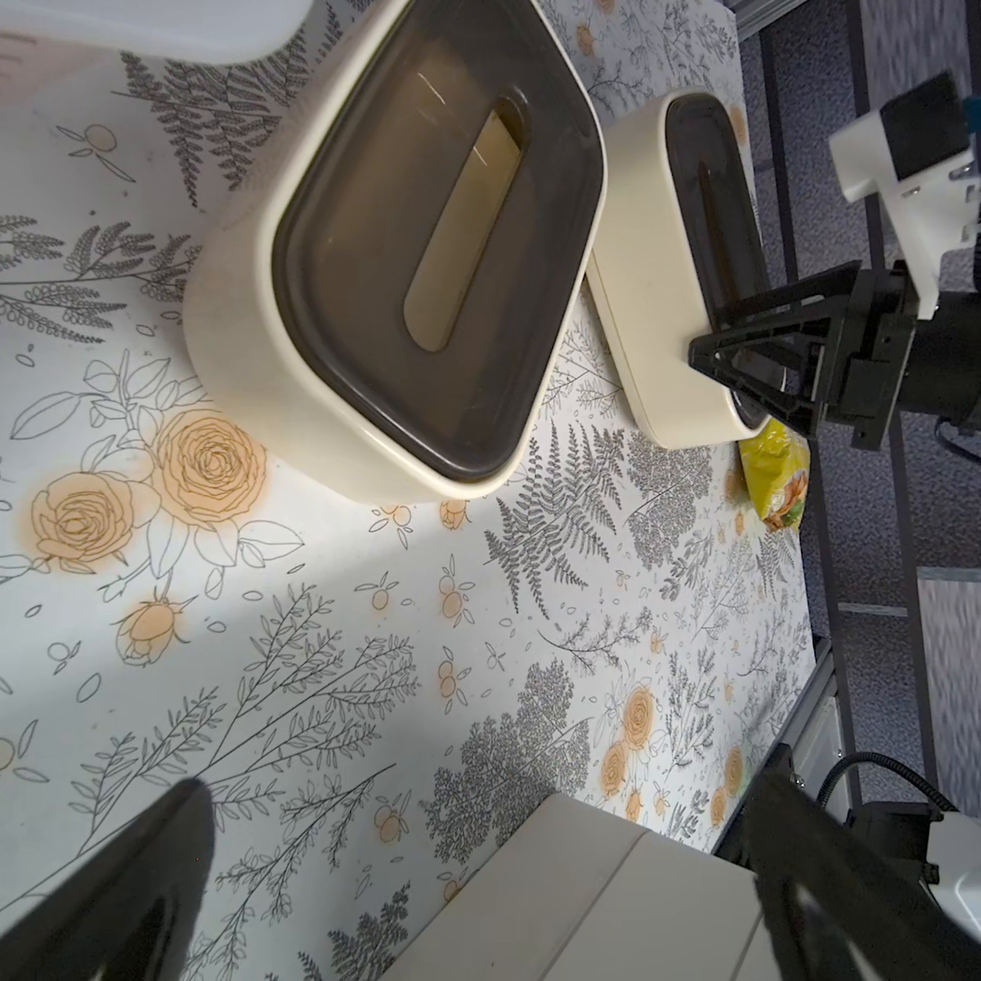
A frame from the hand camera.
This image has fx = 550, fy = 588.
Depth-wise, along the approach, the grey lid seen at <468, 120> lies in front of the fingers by 0.18 meters.
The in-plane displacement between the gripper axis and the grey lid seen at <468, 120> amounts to 0.00 meters to the left and 0.11 meters up.
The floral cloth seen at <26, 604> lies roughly 0.15 meters from the fingertips.
